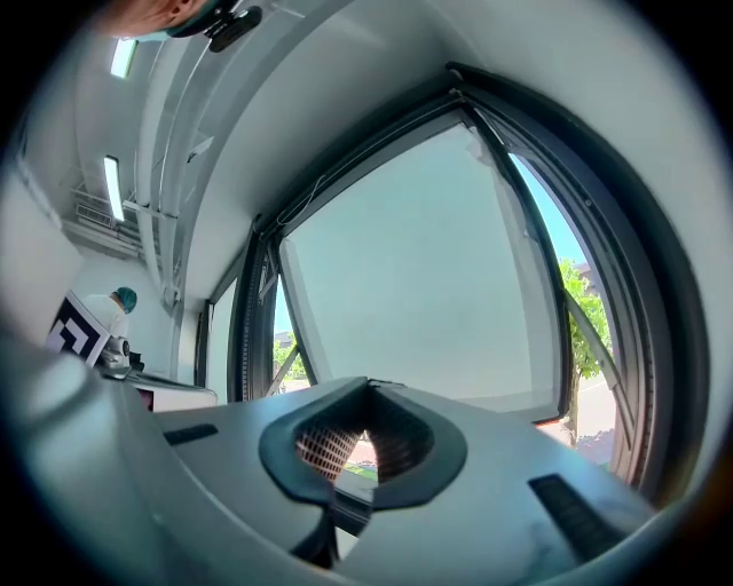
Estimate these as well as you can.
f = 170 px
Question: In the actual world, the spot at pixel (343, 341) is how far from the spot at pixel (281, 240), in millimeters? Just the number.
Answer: 495

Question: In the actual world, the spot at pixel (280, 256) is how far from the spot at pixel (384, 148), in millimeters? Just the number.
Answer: 555

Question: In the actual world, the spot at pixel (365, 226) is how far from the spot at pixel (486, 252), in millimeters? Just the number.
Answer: 326

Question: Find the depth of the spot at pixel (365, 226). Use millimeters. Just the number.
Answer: 491

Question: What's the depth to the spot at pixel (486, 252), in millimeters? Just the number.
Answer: 330

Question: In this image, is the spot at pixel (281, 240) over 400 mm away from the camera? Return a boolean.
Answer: True

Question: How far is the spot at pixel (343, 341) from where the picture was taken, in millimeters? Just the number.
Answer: 566

